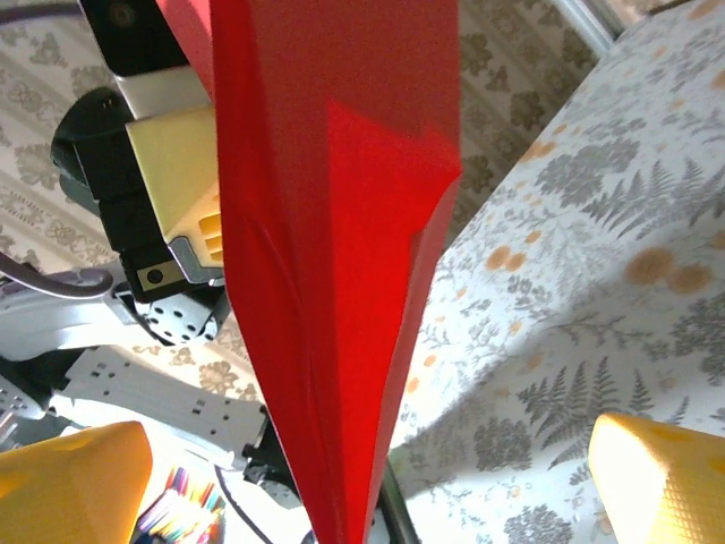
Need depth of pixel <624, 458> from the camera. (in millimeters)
Depth: 83 mm.
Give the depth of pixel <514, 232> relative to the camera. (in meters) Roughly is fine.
Looks like 0.59 m.
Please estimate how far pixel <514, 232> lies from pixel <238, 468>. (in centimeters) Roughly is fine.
Close to 44 cm.
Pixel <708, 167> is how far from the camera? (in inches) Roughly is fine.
Looks like 16 in.
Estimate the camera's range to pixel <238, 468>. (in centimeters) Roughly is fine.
Pixel <238, 468> sits about 43 cm away.
